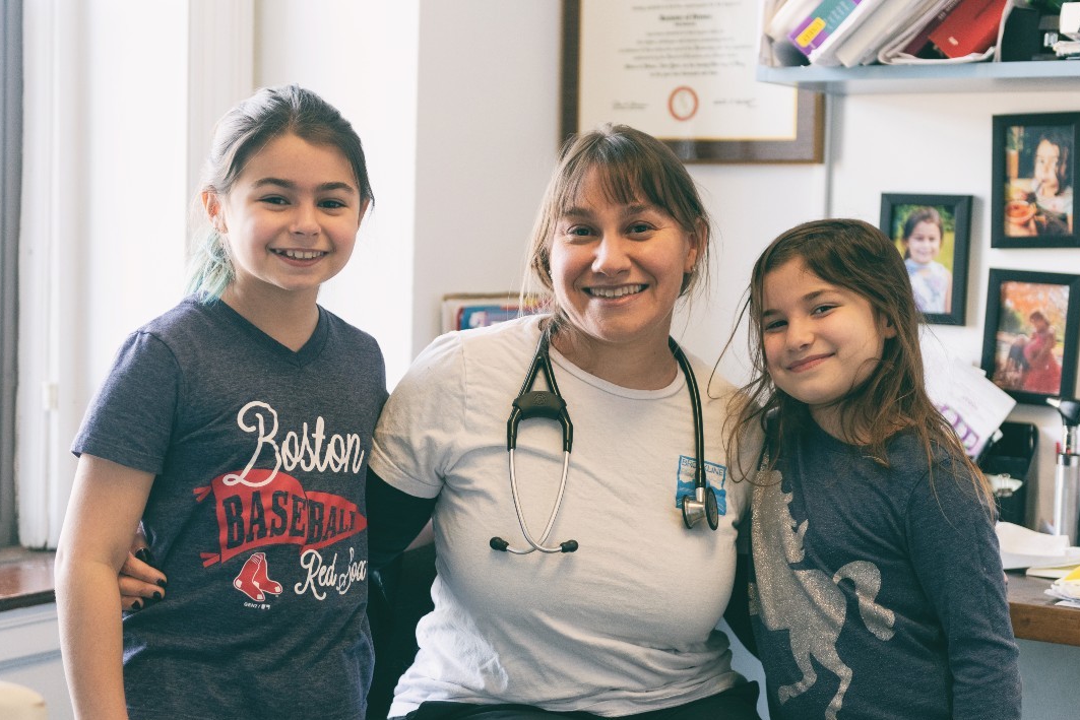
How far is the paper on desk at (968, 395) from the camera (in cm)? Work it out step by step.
Endpoints: (921, 339), (1006, 418)
Real size ≈ 20.0 cm
Apparent size = sqrt((1006 - 921)^2 + (418 - 339)^2) = 116 px
Focal length ≈ 1250 px
Distance from the camera = focal length * real size / apparent size = 1250 * 20.0 / 116 = 215.5 cm
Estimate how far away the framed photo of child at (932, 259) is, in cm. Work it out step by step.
Endpoints: (928, 194), (928, 323)
Real size ≈ 22.9 cm
Apparent size = 323 - 194 = 129 px
Distance from the camera = focal length * real size / apparent size = 1250 * 22.9 / 129 = 221.9 cm
